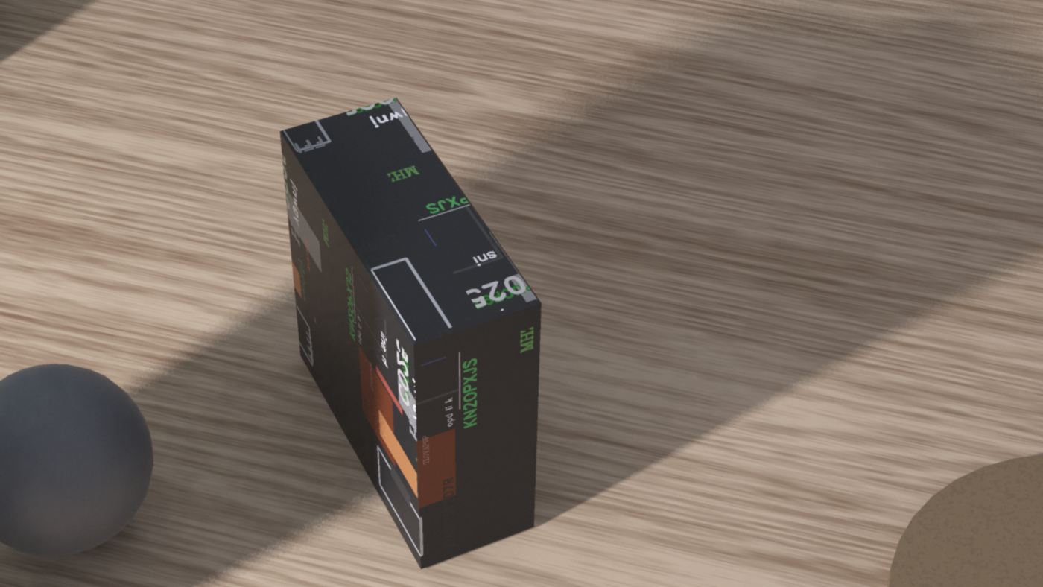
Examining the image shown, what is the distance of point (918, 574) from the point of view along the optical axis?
16.96 inches

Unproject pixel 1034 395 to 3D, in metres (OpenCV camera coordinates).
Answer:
(0.127, 0.025, 0.476)

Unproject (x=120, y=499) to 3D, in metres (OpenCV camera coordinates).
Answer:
(-0.087, 0.045, 0.417)

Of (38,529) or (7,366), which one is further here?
(7,366)

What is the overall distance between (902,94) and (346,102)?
0.531 feet

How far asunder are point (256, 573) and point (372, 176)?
94 millimetres

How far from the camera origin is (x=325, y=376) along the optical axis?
463 mm

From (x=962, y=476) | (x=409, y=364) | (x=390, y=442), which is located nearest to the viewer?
(x=409, y=364)

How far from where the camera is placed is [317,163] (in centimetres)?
42.1

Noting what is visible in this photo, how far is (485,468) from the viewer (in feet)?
1.378

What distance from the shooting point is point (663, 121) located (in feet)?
1.808

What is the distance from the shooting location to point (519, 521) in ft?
1.439

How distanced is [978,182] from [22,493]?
10.82 inches

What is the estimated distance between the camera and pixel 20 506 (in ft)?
1.339

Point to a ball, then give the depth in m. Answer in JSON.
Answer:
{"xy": [68, 459], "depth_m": 0.408}

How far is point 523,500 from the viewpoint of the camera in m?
0.434

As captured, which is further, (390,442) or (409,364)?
(390,442)

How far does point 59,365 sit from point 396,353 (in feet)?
0.268
